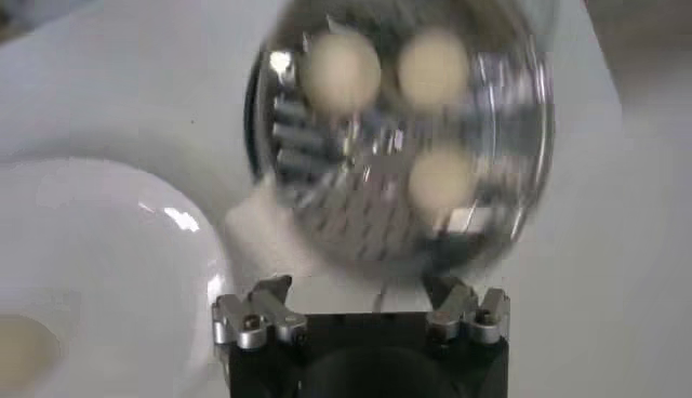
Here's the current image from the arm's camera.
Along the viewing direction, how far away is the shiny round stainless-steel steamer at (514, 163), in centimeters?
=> 39 cm.
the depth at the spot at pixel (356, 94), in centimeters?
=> 32 cm.
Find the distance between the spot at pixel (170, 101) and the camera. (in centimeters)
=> 42 cm.
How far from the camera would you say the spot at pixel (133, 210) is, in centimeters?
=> 41 cm.
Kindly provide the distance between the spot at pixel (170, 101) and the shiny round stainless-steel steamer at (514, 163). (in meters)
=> 0.41 m.
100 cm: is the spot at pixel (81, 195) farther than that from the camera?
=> No.
